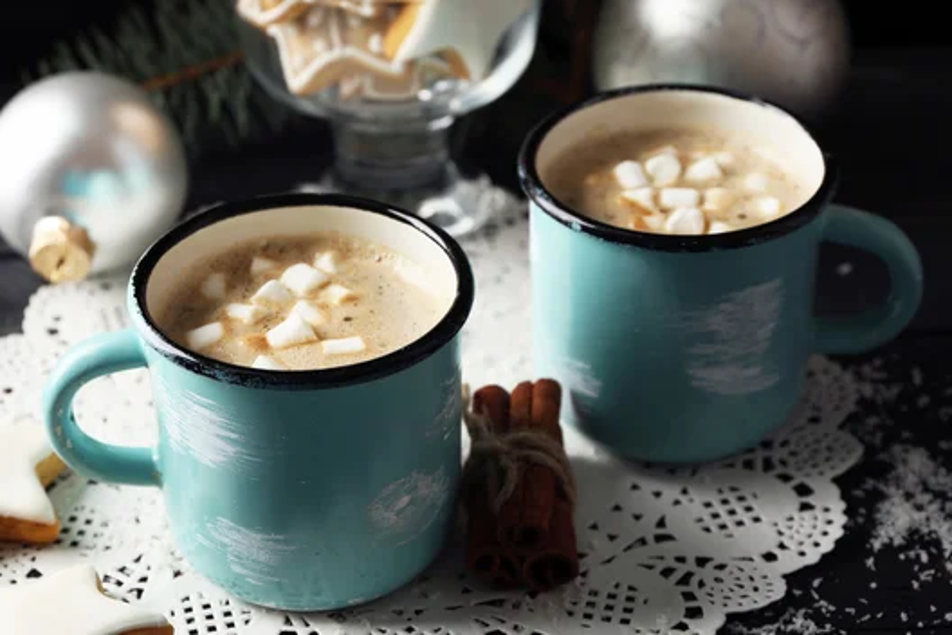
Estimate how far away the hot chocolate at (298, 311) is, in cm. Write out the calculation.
Edge pixels: (156, 322), (437, 302)
Real size ≈ 7.4 cm
Size in the image = √((437 - 156)² + (322 - 302)²) = 282 px
Focal length ≈ 2400 px
Depth = focal length · real size / size in the image = 2400 · 7.4 / 282 = 63.0 cm
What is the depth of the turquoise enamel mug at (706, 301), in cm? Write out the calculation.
Edge pixels: (531, 273), (923, 273)
Real size ≈ 10.6 cm
Size in the image = 923 - 531 = 392 px
Depth = focal length · real size / size in the image = 2400 · 10.6 / 392 = 64.9 cm
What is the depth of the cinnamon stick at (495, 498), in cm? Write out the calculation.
Edge pixels: (495, 385), (502, 587)
Real size ≈ 5.3 cm
Size in the image = √((502 - 495)² + (587 - 385)²) = 202 px
Depth = focal length · real size / size in the image = 2400 · 5.3 / 202 = 63.0 cm
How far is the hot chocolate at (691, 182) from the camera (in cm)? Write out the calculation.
Edge pixels: (545, 183), (799, 182)
Real size ≈ 7.1 cm
Size in the image = √((799 - 545)² + (183 - 182)²) = 254 px
Depth = focal length · real size / size in the image = 2400 · 7.1 / 254 = 67.1 cm
